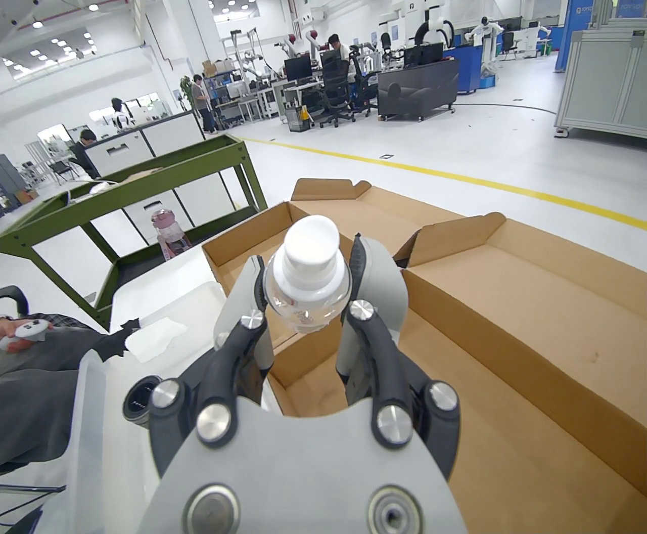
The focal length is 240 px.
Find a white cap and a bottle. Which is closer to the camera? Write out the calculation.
White cap: pixel (309, 262), depth ~ 8.0 cm
Bottle: pixel (174, 241), depth ~ 91.1 cm
Compare the depths: 8.0 < 91.1
Closer: white cap
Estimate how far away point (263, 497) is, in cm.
4.6
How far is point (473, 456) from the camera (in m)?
0.208
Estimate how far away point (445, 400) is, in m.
0.066
